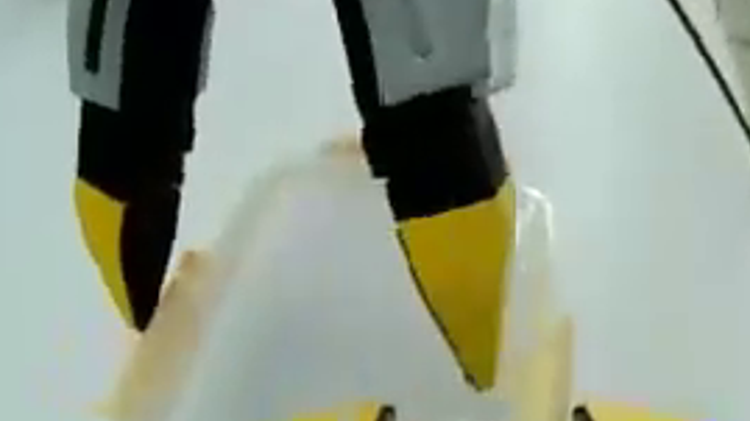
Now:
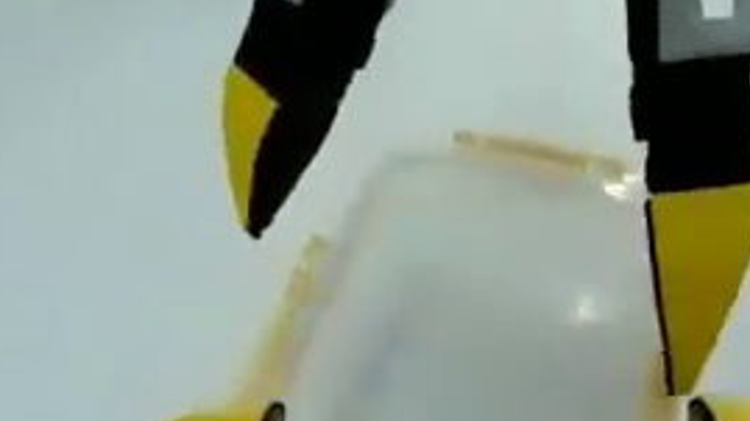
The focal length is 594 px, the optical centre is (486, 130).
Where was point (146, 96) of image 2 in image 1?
[47, 132]
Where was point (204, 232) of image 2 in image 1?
hidden
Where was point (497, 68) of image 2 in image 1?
hidden
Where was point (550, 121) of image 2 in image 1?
hidden
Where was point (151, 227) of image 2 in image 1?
[52, 261]
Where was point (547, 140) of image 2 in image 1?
hidden
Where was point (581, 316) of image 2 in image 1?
hidden
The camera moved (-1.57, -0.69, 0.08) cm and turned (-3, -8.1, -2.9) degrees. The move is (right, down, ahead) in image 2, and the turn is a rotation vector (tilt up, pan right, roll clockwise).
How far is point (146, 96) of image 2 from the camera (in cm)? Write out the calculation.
Match in image 1: (47, 132)
Lens distortion: too large to triangulate
Estimated depth ≈ 36.0 cm
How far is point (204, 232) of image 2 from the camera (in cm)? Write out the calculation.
Match in image 1: hidden, so can't triangulate
Estimated depth ≈ 27.4 cm
